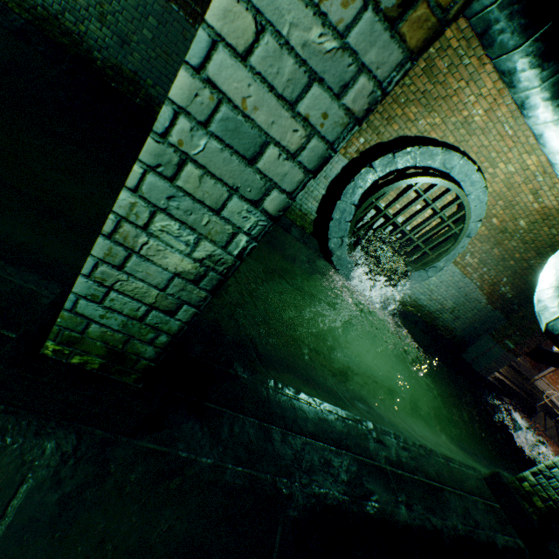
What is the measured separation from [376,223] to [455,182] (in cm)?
167

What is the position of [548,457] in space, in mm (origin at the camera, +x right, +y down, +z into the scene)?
(14797, 9792, 15398)

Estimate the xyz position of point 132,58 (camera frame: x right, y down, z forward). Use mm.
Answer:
(-2357, -3532, 4477)

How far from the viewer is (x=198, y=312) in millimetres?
1102

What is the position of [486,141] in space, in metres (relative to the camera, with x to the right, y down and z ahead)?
(3.78, -2.52, 5.12)

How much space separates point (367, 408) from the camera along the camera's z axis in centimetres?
344

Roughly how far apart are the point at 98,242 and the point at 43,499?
104cm

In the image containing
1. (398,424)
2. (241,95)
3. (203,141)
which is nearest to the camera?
(241,95)

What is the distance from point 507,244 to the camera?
6.90 metres

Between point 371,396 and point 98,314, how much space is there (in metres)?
3.81

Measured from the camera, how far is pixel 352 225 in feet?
20.1

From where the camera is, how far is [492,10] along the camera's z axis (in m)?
2.60

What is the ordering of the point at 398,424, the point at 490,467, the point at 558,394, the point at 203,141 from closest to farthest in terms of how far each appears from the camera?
1. the point at 203,141
2. the point at 398,424
3. the point at 490,467
4. the point at 558,394

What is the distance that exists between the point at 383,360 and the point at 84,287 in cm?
580

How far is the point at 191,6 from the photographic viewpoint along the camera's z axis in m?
4.20

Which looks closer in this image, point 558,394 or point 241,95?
point 241,95

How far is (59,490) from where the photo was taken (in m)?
1.11

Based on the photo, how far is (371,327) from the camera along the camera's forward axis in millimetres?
6461

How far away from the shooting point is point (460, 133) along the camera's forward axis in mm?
5125

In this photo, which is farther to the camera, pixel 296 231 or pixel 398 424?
pixel 296 231

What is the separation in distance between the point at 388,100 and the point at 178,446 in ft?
19.3

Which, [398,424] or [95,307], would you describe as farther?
[398,424]

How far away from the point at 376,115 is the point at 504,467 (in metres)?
7.06
